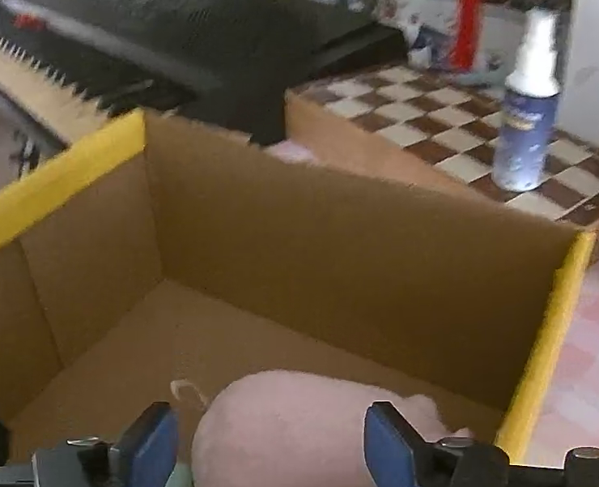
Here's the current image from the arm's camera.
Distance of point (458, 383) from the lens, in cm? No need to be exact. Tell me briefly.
Looks like 29 cm.
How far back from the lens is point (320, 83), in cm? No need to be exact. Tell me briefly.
The camera is 54 cm from point (320, 83).
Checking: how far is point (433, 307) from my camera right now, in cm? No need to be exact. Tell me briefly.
That's 28 cm.
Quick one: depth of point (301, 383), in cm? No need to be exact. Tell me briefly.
Maybe 23 cm.
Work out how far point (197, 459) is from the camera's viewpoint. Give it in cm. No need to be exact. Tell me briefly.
22 cm from the camera.
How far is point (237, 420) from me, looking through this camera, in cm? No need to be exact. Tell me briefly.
About 21 cm from the camera.
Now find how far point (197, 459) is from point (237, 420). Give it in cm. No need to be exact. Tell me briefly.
Just about 2 cm.
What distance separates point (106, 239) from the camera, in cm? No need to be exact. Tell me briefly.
It's roughly 32 cm from the lens.
